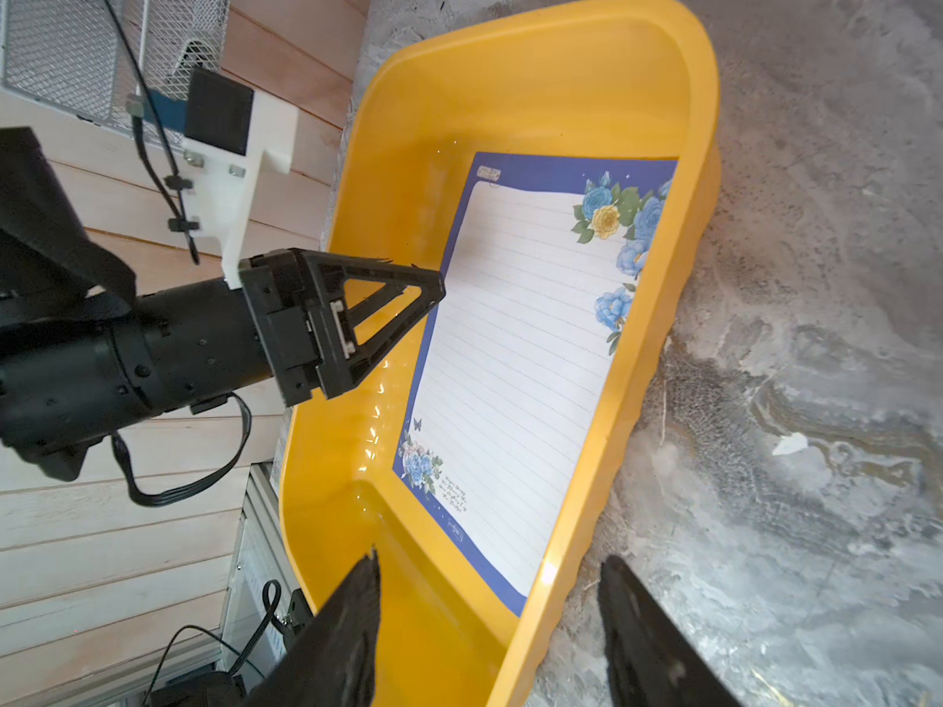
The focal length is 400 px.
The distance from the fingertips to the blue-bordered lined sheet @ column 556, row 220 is 7.8in.
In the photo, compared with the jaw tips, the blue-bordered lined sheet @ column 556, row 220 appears higher.
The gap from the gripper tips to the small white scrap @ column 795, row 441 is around 5.4in.
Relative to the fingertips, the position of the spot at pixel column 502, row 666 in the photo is lower.
